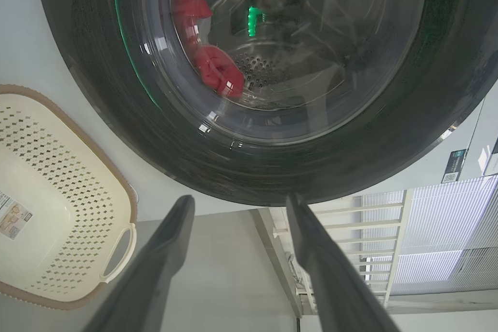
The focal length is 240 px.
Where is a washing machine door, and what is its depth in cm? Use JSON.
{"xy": [268, 172], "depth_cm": 35.5}
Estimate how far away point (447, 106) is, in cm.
25.7
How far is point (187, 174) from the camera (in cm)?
35.4
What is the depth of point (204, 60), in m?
0.377
